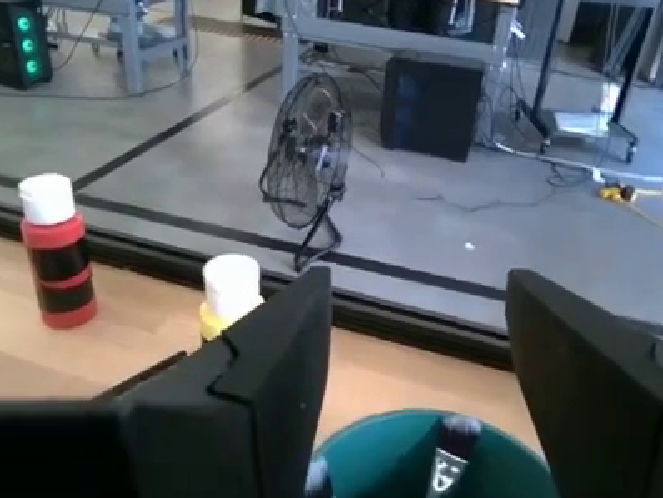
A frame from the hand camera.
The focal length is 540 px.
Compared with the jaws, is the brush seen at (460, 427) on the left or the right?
Right
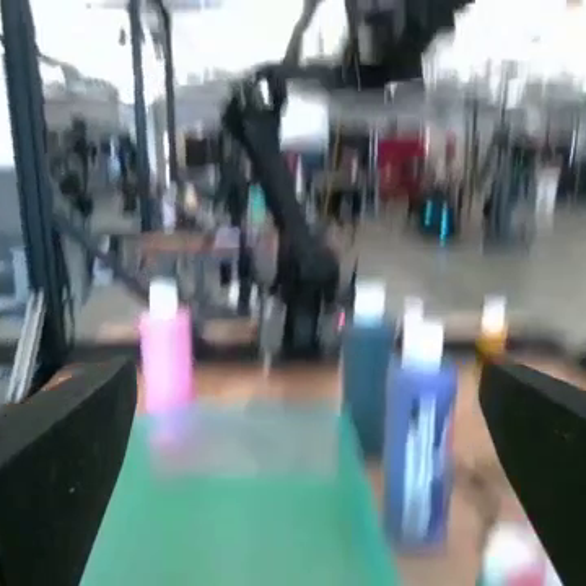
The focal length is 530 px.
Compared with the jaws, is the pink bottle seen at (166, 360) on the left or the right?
Left
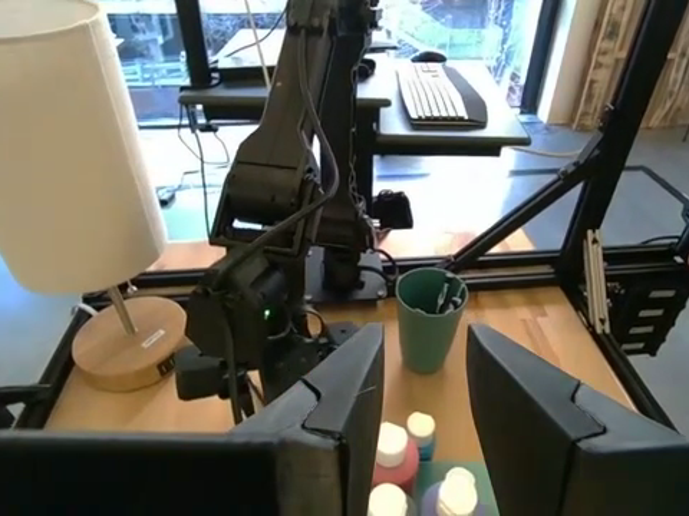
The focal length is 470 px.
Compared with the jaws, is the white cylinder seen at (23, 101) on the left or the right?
Left
